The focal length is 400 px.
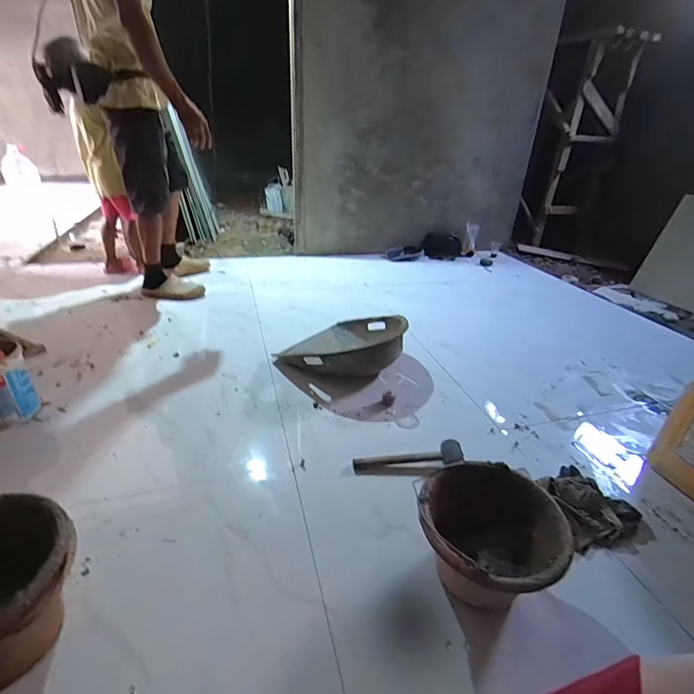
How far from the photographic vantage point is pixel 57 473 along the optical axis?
3.244ft

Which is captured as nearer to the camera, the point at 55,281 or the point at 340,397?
the point at 340,397

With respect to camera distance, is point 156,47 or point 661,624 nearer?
point 661,624

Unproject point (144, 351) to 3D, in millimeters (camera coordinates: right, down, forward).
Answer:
(-726, 16, 1451)

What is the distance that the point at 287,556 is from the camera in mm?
800

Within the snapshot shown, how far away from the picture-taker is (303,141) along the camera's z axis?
7.495ft

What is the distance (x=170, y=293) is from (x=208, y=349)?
0.575 meters

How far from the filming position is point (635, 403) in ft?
4.334

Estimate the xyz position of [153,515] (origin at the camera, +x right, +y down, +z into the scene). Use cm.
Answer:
(-41.4, 36.0, 86.3)

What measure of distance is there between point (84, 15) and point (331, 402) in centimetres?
155.2

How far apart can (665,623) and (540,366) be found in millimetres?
870

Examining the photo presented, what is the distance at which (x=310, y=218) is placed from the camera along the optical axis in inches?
98.52

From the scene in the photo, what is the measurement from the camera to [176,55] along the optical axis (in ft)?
6.357

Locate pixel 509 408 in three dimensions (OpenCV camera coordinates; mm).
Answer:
(498, 189, 1235)

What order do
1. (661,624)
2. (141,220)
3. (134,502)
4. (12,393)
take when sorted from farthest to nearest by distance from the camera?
(141,220) → (12,393) → (134,502) → (661,624)

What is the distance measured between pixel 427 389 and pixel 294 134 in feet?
5.842

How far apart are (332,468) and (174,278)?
134.0 cm

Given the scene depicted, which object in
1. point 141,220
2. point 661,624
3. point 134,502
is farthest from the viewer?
point 141,220

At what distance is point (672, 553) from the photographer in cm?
84.0

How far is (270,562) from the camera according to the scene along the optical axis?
2.586 feet

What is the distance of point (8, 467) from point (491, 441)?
49.12 inches

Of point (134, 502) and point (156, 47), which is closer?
point (134, 502)

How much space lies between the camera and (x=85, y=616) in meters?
0.687
